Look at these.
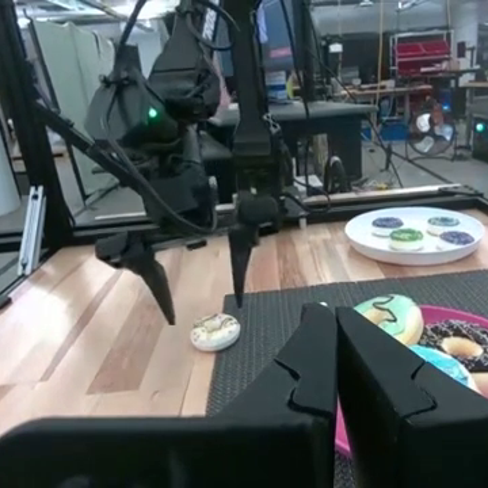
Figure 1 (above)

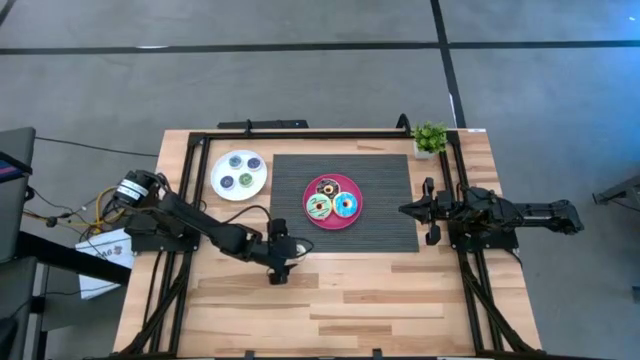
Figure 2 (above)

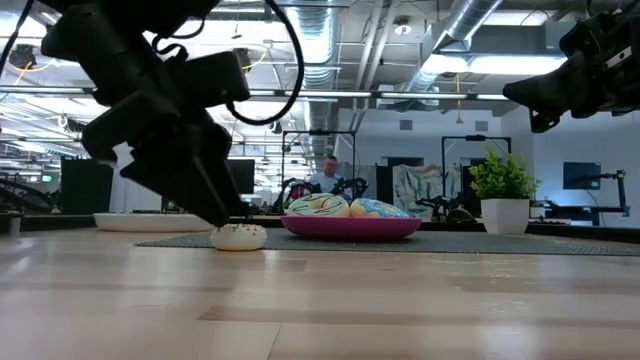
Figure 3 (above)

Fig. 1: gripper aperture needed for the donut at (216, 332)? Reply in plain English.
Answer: Width-wise, the donut at (216, 332) comes in at 50 millimetres.
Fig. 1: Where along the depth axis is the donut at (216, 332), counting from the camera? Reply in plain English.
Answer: The estimated depth of the donut at (216, 332) from the camera is 426 millimetres.
